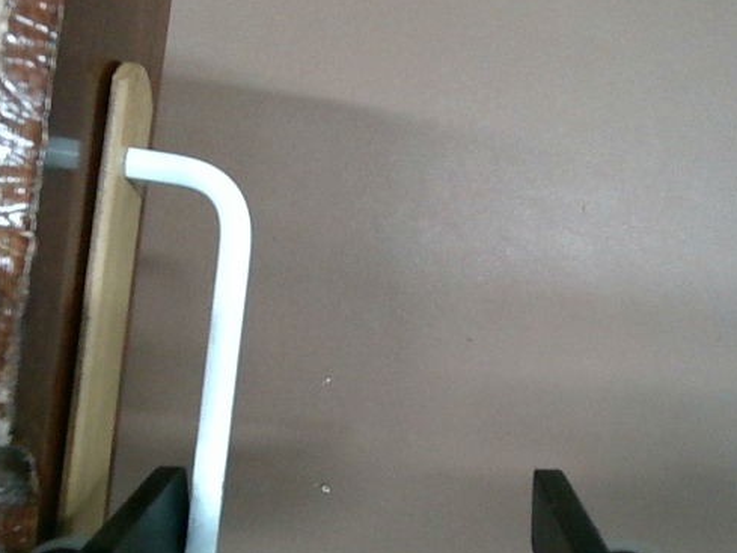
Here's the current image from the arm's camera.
<question>How far into the scene is pixel (376, 142), counting from the camera (m)? Format: JSON</question>
<answer>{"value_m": 0.302}</answer>
<question>How far into the scene is pixel (62, 241), counting from the camera (m)? Format: JSON</question>
<answer>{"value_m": 0.120}</answer>
<question>How far into the scene is pixel (430, 541), counting from the camera (m)? Format: JSON</question>
<answer>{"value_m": 0.301}</answer>
<question>How far into the scene is the white bar handle at (220, 365), counting from the camera (m)? Format: JSON</question>
<answer>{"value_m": 0.139}</answer>
<question>How far into the scene is pixel (593, 404), counting from the camera (m)? Format: JSON</question>
<answer>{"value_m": 0.312}</answer>
<question>How far into the scene is pixel (689, 467), counting from the camera (m)? Format: JSON</question>
<answer>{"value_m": 0.317}</answer>
<question>What's the camera's distance to pixel (665, 351) (m)? Format: JSON</question>
<answer>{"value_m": 0.317}</answer>
